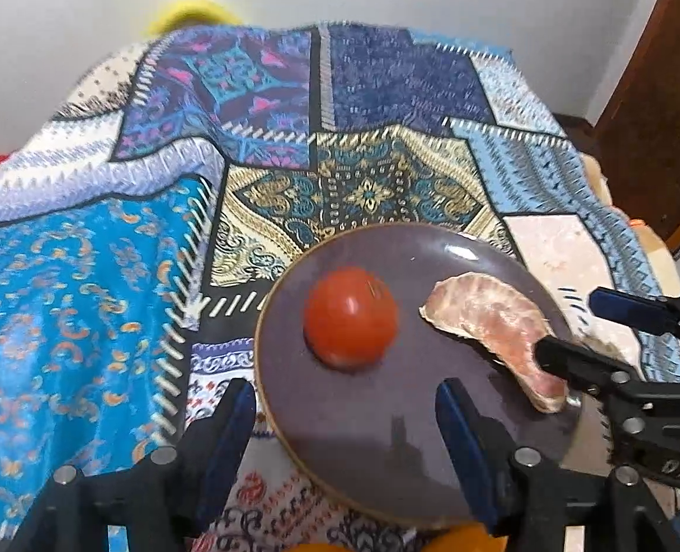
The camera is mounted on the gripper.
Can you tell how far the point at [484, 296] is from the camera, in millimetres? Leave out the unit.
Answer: 205
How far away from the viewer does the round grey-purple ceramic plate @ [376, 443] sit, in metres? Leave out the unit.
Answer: 0.162
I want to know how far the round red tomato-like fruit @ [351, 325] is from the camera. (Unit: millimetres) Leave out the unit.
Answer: 171
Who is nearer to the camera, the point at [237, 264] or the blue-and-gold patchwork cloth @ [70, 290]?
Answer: blue-and-gold patchwork cloth @ [70, 290]
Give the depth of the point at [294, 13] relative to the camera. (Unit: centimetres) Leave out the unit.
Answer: 93.0
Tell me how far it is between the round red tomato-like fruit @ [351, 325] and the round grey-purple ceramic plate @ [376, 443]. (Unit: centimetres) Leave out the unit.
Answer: 6.0
